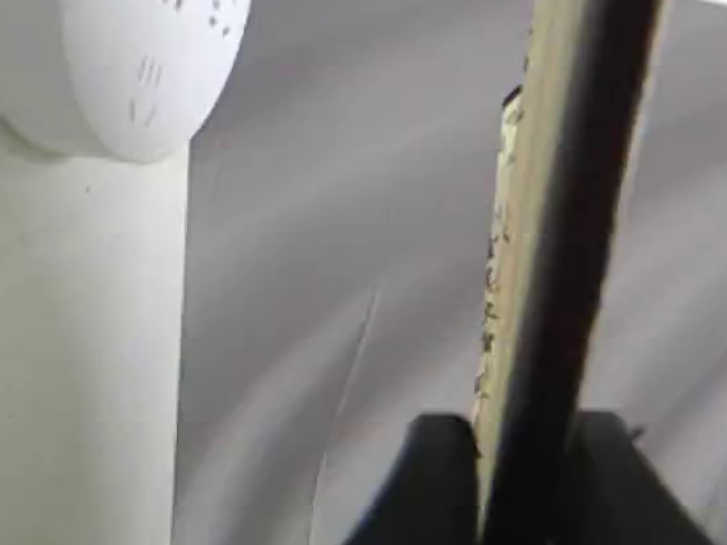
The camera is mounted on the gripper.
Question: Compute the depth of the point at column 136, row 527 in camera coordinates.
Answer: 54.5 centimetres

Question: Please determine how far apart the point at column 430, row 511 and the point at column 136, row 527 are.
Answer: 47.1 centimetres

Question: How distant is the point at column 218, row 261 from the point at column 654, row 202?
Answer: 50.8 centimetres

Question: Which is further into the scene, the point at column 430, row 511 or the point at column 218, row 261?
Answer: the point at column 218, row 261

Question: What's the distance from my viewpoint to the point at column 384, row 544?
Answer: 9.0 centimetres

